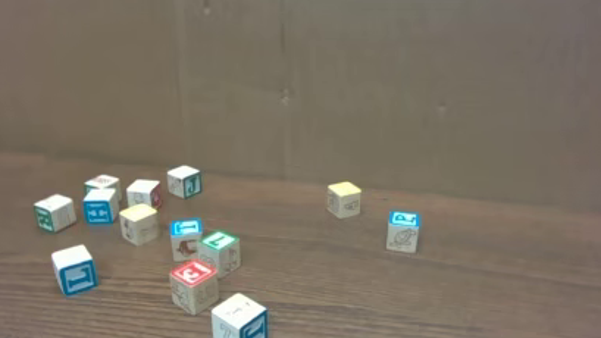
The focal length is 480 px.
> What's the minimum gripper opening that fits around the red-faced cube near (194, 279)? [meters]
0.037 m
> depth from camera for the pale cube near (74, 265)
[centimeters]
41.8 cm
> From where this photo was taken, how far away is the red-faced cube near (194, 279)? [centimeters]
39.4 cm
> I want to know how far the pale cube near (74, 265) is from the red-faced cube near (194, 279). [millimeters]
113 mm
